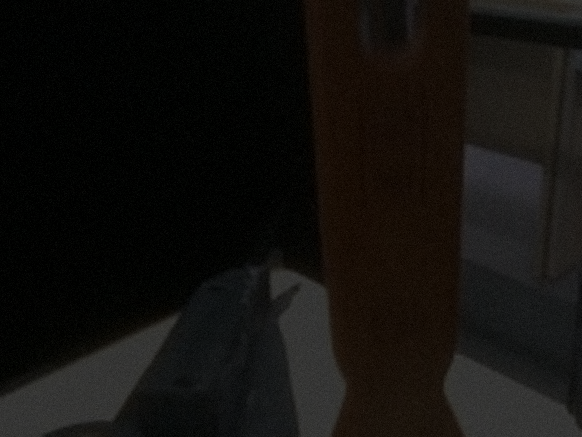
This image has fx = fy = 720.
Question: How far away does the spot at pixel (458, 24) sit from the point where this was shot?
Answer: 8.2 cm

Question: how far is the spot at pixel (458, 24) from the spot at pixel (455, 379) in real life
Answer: 55.3 cm

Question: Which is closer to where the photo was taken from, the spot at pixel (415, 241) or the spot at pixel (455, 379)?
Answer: the spot at pixel (415, 241)

